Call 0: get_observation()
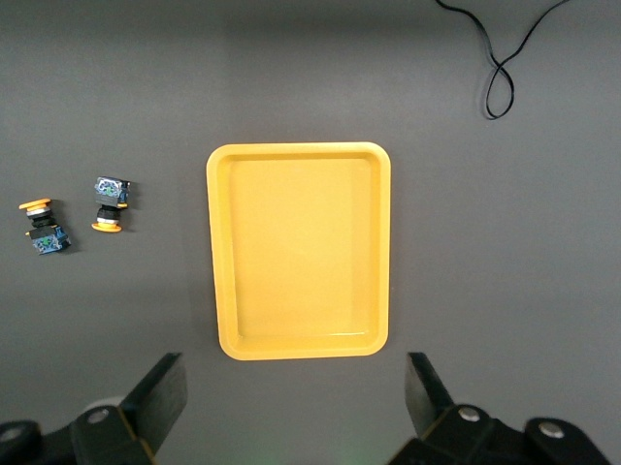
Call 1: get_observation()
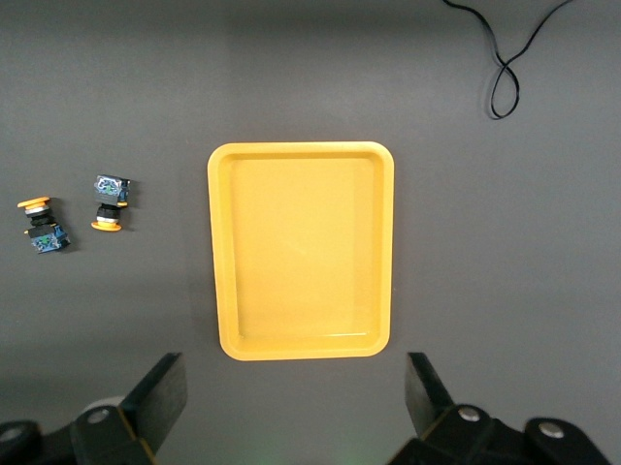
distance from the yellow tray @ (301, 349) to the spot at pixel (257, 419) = 16 cm
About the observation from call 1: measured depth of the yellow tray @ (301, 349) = 60 cm
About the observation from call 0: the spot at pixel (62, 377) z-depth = 62 cm
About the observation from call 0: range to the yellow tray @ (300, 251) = 59 cm
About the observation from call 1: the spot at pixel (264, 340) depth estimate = 61 cm
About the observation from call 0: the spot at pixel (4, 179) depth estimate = 56 cm
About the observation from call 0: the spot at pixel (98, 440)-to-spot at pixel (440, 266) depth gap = 51 cm
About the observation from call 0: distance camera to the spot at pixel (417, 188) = 58 cm
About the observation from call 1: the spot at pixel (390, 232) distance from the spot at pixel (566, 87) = 34 cm
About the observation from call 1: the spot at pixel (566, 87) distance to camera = 55 cm
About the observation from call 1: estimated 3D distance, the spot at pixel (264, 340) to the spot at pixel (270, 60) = 43 cm
